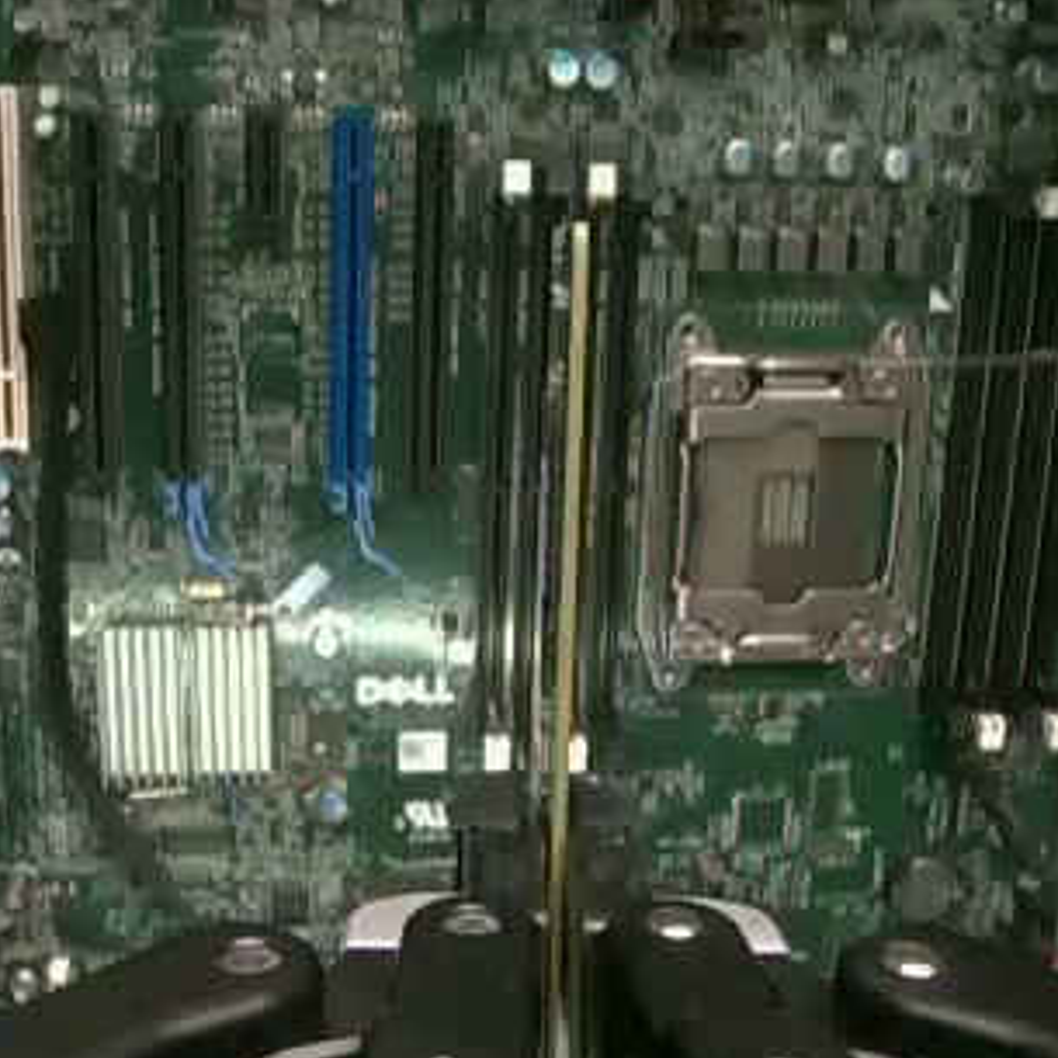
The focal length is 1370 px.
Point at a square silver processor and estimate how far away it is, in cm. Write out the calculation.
Pixel: (799, 449)
Opposite edges: (795, 659), (800, 354)
Size in the image = √((800 − 795)² + (659 − 354)²) = 305 px
Real size ≈ 8.3 cm
Distance = focal length × real size / size in the image = 1370 × 8.3 / 305 = 37.3 cm
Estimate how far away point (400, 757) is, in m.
0.365
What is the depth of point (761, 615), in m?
0.368
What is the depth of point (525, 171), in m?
0.349
